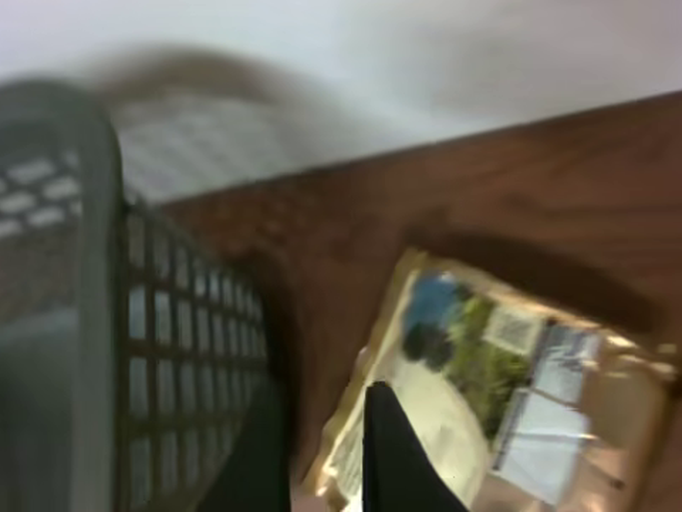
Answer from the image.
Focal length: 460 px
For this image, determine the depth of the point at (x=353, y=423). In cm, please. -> Around 35.8 cm.
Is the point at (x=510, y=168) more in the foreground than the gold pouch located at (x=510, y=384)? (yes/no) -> No.
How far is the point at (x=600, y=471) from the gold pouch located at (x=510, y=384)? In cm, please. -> Roughly 7.1 cm in a straight line.
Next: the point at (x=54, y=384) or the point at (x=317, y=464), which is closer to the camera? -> That's the point at (x=317, y=464).
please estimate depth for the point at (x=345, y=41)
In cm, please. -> I'd estimate 32.3 cm.
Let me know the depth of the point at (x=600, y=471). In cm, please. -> It's about 28.6 cm away.
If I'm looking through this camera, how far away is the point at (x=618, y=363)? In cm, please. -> Maybe 30.1 cm.
